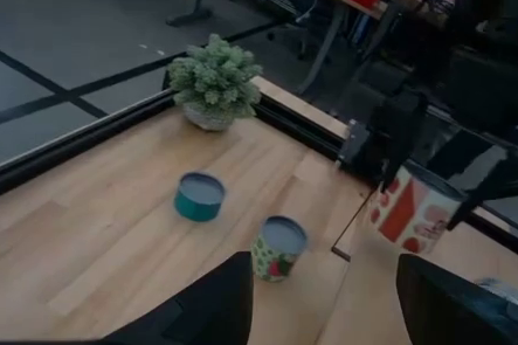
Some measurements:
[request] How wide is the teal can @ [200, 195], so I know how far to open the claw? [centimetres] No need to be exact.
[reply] I'd say 6 cm.
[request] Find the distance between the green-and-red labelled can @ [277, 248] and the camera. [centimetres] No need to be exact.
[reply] The camera is 45 cm from the green-and-red labelled can @ [277, 248].
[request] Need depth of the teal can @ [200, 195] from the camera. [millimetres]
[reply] 503 mm from the camera.
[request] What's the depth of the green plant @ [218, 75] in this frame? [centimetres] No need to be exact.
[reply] Around 58 cm.
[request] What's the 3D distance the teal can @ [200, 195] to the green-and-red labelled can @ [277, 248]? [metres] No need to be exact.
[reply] Somewhere around 0.13 m.
